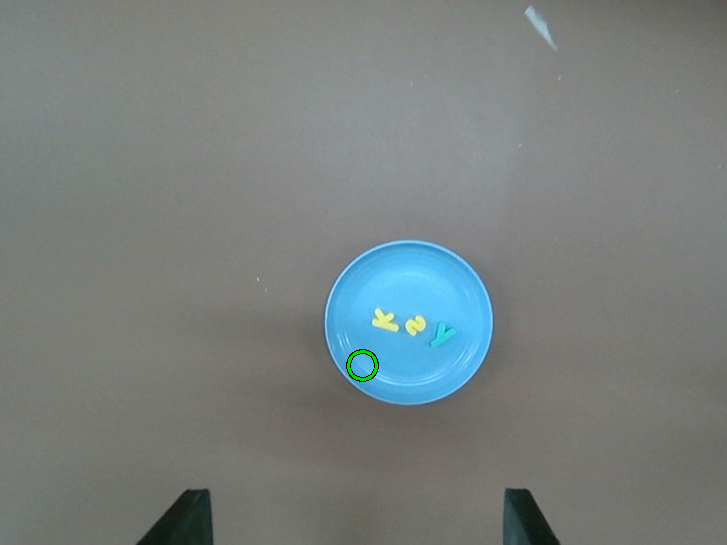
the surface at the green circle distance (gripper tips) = 17.6 inches
